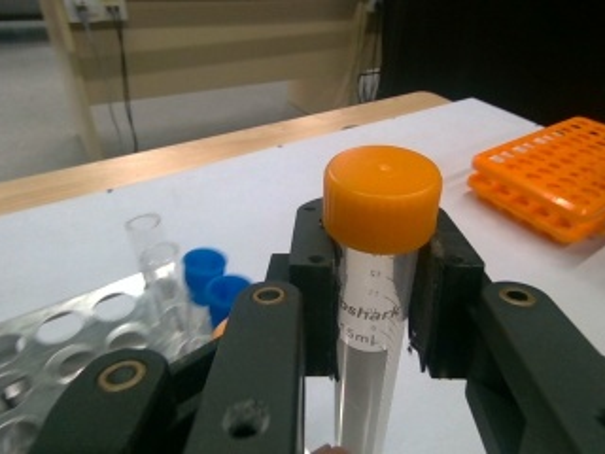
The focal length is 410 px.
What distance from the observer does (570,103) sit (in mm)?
1098

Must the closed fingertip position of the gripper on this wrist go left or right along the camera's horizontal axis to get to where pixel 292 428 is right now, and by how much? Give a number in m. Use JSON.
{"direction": "left", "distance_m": 0.018}

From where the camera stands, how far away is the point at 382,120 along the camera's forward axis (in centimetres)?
63.8

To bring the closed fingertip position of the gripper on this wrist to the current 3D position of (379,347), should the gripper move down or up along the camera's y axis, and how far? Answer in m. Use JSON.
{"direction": "down", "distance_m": 0.023}

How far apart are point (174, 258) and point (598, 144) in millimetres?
493

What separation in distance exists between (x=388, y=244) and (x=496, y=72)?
56.58 inches

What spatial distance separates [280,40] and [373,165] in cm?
174.2

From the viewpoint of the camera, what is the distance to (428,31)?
1.40m

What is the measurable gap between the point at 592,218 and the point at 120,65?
4.821 feet

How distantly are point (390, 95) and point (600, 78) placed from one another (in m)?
0.70

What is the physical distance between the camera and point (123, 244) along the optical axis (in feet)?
1.13

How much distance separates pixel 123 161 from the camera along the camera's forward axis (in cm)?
49.3

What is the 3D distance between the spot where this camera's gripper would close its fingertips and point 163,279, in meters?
0.11

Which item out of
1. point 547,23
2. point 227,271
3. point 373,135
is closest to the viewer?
point 227,271

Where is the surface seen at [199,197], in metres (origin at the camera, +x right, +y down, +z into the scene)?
(-0.101, -0.029, 0.408)

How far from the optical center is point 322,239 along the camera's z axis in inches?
3.55

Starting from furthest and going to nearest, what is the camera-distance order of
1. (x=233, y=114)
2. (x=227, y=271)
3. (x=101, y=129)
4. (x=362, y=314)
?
(x=233, y=114), (x=101, y=129), (x=227, y=271), (x=362, y=314)

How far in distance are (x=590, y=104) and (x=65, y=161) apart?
1.91m

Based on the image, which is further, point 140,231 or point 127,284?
point 127,284

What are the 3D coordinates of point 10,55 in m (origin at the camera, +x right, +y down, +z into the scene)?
(-2.009, -1.180, 2.899)

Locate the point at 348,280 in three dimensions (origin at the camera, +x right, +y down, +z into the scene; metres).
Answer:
(0.010, 0.012, 0.090)

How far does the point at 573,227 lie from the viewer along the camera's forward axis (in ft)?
1.19

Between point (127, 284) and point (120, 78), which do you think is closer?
point (127, 284)

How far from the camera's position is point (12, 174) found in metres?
1.66

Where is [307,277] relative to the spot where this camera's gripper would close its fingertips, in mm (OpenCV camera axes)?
(-15, 4, -30)

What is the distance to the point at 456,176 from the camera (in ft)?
1.54

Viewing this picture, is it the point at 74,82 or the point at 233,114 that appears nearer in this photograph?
the point at 74,82
